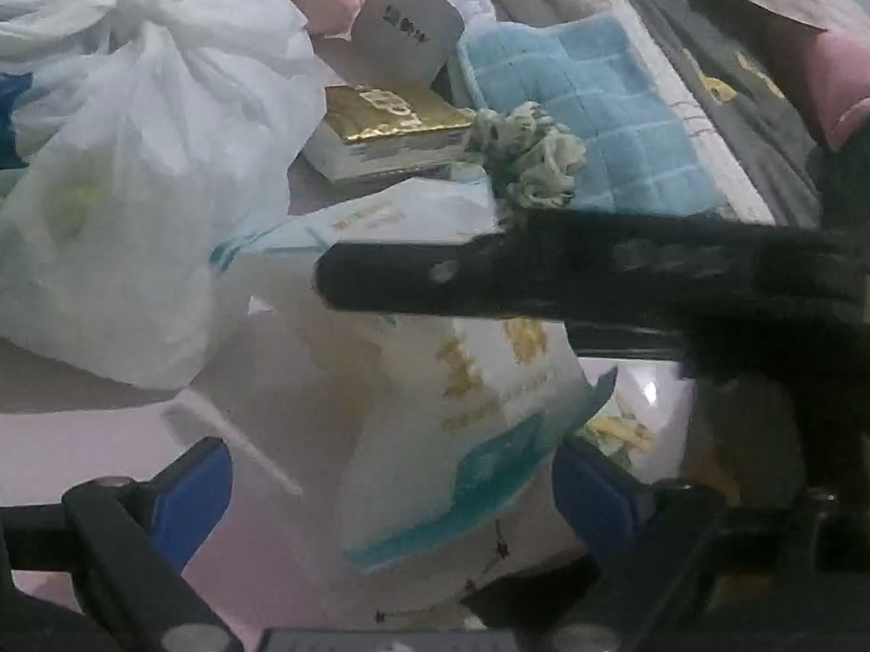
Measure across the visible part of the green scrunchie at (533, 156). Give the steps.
Real size: about 5.0 cm
Opposite edges: (484, 170), (580, 138)
Apparent size = sqrt((580 - 484)^2 + (170 - 138)^2) = 101 px
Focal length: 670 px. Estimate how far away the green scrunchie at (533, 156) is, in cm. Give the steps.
Depth = focal length * real size / apparent size = 670 * 5.0 / 101 = 33.2 cm
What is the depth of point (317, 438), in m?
0.23
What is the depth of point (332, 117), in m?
0.29
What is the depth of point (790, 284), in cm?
12.1
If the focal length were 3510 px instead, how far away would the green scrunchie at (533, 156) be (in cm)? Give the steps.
Depth = focal length * real size / apparent size = 3510 * 5.0 / 101 = 173.8 cm
